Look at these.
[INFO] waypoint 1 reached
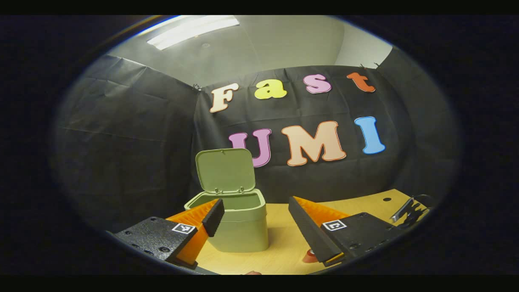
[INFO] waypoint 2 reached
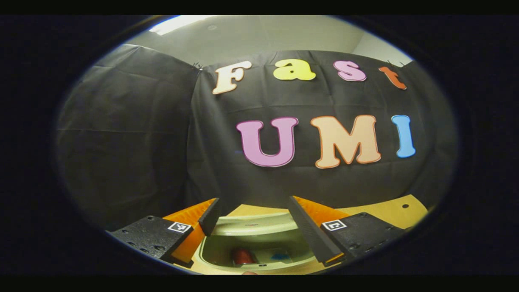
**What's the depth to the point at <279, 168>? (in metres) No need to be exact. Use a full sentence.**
From the viewpoint of this photo, the point at <279, 168> is 0.64 m away.

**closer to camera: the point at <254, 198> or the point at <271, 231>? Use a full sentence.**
Between the point at <271, 231> and the point at <254, 198>, the nearer to the camera turns out to be the point at <271, 231>.

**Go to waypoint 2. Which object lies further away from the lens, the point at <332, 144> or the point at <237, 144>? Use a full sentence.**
Ranking the point at <332, 144> and the point at <237, 144> by depth, the farther comes out as the point at <237, 144>.

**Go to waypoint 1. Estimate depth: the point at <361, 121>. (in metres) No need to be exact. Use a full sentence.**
The point at <361, 121> appears at a camera distance of 0.60 m.

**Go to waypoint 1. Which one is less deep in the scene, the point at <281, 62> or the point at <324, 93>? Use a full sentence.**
Of the two, the point at <281, 62> and the point at <324, 93>, the one nearest the camera is the point at <324, 93>.

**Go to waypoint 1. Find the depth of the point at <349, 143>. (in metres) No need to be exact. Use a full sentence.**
The point at <349, 143> lies at roughly 0.62 m from the camera.

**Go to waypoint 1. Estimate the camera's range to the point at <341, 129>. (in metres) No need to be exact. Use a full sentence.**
The point at <341, 129> is at a depth of 0.65 m.

